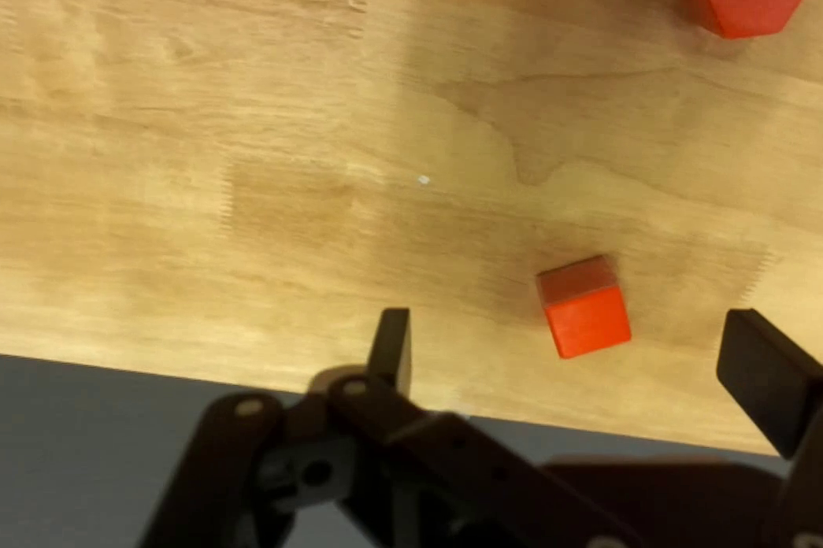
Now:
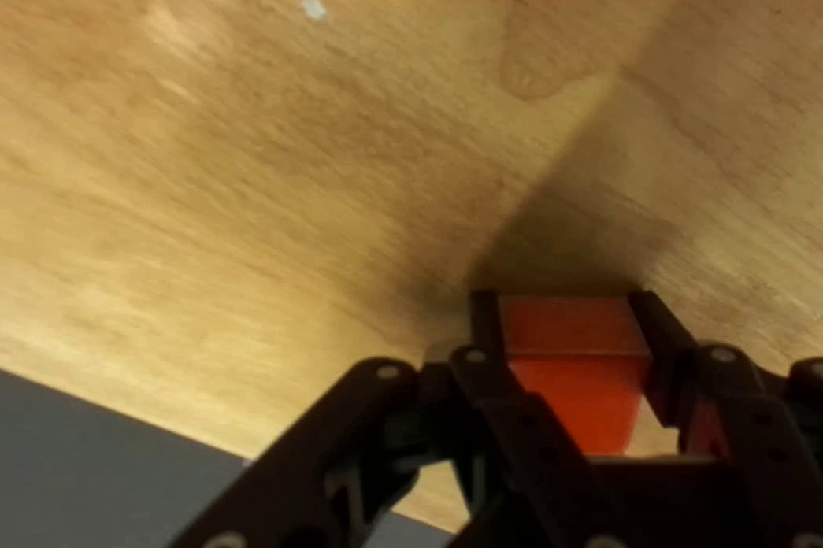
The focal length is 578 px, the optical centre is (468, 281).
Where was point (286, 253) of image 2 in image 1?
[435, 292]
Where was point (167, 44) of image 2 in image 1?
[361, 215]
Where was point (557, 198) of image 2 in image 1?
[566, 224]
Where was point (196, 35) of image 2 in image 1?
[373, 207]
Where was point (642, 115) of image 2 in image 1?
[594, 173]
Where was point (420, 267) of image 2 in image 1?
[505, 279]
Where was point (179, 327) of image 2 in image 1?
hidden
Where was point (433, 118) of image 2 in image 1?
[491, 207]
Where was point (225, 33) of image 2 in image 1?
[386, 202]
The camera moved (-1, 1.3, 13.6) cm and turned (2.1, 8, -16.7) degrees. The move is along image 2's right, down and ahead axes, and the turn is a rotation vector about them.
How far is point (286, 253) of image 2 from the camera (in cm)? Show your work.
Same point in image 1: (435, 292)
Lens distortion: small
With the camera's turn undone = (435, 292) rotated by (-2.1, -8, 16.7) degrees = (349, 291)
Parallax in x = 349 - 286 = 63 px
Pixels from centre = 349 - 468 = -119 px
Depth = (focal length * move right - pixels from centre * move ahead) / parallax = (578 * (-1) - (-119) * 13.6) / 63 = (-578 - (-1618.4)) / 63 = 1040.4 / 63 = 16.5 cm
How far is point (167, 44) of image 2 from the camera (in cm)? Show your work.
Same point in image 1: (361, 215)
Lens distortion: small
With the camera's turn undone = (361, 215) rotated by (-2.1, -8, 16.7) degrees = (298, 194)
Parallax in y = 194 - 44 = 150 px
Pixels from centre = 194 - 281 = -87 px
Depth = (focal length * move down - pixels from centre * move ahead) / parallax = (578 * 1.3 - (-87) * 13.6) / 150 = (751.4 - (-1183.2)) / 150 = 1934.6 / 150 = 12.9 cm
